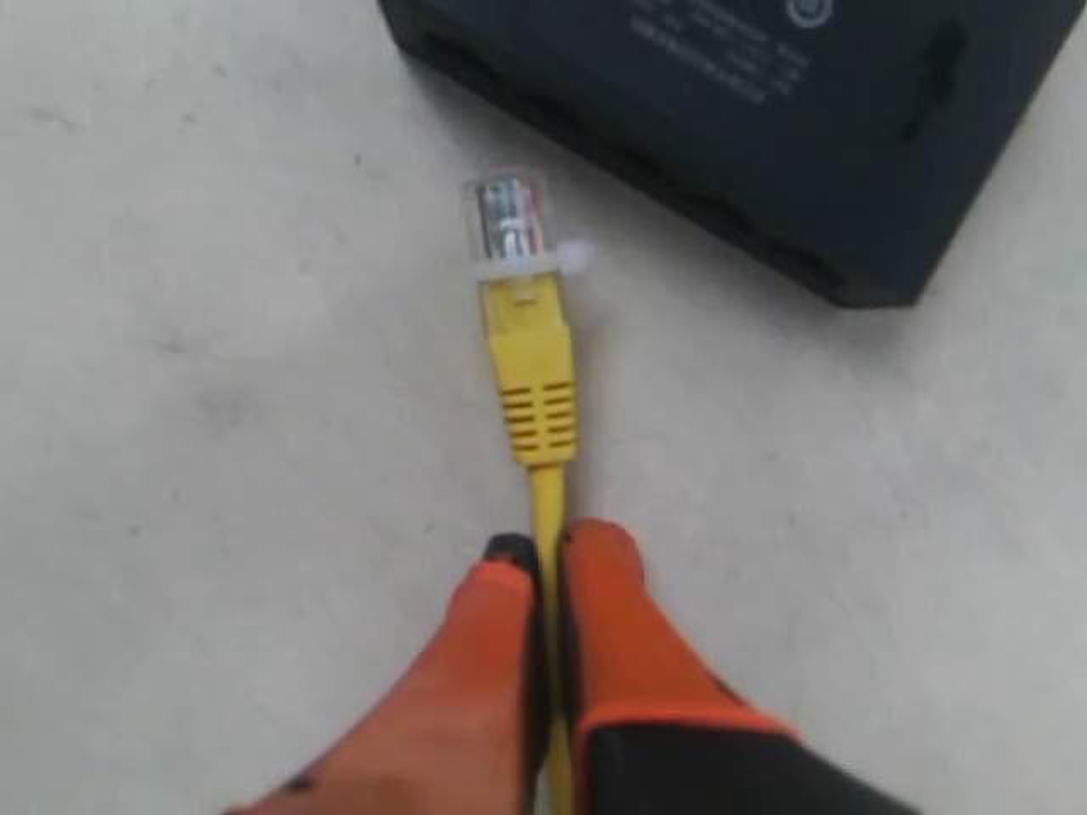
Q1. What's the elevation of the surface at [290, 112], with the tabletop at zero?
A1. 0.0 cm

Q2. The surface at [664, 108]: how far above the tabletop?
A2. 2.5 cm

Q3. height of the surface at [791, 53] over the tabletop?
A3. 2.6 cm

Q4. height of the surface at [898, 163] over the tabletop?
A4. 2.5 cm

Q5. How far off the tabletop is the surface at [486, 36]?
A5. 2.4 cm

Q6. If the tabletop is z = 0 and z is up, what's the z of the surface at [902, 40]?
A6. 2.6 cm

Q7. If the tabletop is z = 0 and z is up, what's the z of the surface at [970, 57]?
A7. 2.5 cm

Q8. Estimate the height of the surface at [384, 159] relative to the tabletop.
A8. 0.0 cm

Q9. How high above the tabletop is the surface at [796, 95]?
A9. 2.5 cm

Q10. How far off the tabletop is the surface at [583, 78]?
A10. 2.4 cm

